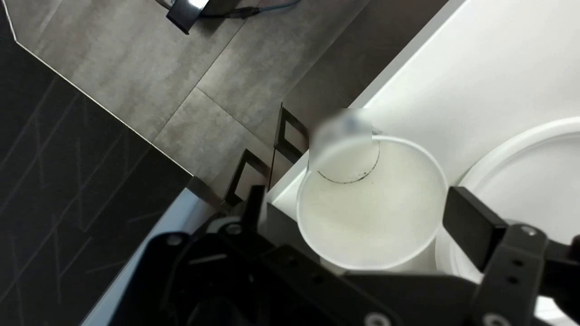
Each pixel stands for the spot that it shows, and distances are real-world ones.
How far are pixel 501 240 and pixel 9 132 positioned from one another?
1486 mm

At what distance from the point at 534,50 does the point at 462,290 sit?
0.884 feet

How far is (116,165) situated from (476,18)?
1222mm

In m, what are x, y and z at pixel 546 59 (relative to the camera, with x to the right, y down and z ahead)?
(0.209, -0.086, 0.274)

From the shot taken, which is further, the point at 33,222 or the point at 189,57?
the point at 33,222

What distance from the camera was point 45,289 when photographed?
4.541 feet

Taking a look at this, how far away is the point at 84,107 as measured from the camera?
112.6 cm

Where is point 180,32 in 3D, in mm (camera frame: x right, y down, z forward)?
(-353, -415, 1049)

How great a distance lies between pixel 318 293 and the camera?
79 millimetres

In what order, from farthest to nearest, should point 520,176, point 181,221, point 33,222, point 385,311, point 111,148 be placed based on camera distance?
1. point 33,222
2. point 111,148
3. point 181,221
4. point 520,176
5. point 385,311

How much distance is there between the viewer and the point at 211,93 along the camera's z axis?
1.12m

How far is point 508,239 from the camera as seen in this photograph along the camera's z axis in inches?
4.28

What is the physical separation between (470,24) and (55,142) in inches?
52.29

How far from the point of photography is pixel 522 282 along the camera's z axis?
0.274 feet

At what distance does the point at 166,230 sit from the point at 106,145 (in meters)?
0.40

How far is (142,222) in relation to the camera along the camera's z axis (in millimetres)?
1280

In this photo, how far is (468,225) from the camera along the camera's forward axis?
0.14 metres

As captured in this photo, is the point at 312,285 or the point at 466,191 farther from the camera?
the point at 466,191

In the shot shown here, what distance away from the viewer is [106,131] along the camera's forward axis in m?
1.16

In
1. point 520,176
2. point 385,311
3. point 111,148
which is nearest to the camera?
point 385,311

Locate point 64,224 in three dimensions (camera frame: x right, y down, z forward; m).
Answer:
(-0.878, 0.232, 1.281)

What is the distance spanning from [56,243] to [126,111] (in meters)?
0.64

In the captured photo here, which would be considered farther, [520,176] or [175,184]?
[175,184]
